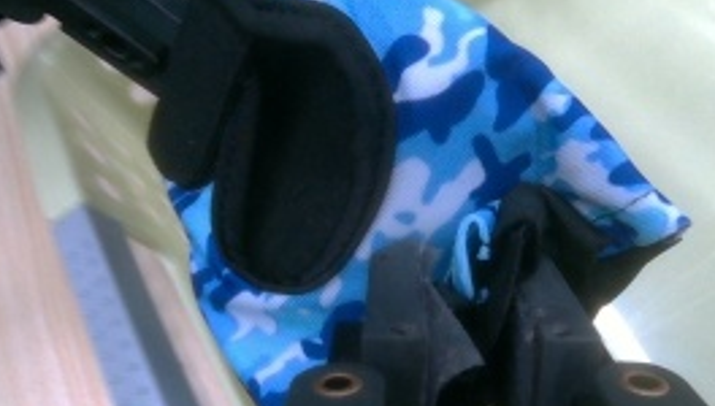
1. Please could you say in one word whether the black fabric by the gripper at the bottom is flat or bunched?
Bunched
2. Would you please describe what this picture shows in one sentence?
A blue camouflage-patterned fabric item with black parts lies on a pale yellowish-green surface, with black gripper parts in the foreground and a light wooden surface at the left.
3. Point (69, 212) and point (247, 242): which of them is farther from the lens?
Point (69, 212).
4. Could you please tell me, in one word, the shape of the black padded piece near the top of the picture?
Oval
